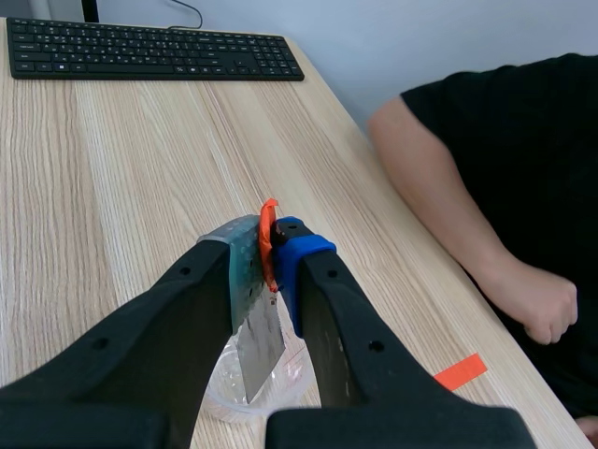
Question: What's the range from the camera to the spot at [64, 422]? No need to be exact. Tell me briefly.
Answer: Maybe 43 millimeters.

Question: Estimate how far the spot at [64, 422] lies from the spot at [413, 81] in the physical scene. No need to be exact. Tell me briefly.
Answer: Approximately 781 millimeters.

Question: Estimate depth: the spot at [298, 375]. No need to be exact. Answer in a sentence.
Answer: It's 337 millimeters away.

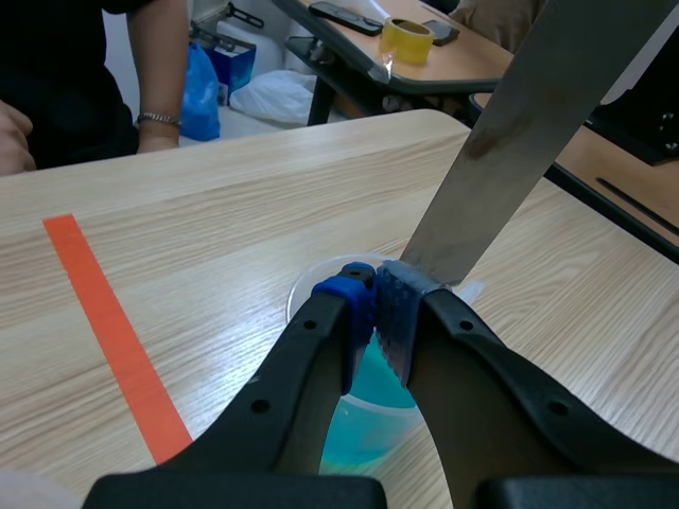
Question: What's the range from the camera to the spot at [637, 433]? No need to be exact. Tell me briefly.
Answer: Maybe 304 millimeters.

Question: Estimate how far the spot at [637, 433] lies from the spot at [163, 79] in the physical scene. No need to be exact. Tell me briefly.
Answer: Approximately 697 millimeters.

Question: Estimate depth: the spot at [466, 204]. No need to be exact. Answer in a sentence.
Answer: It's 155 millimeters away.

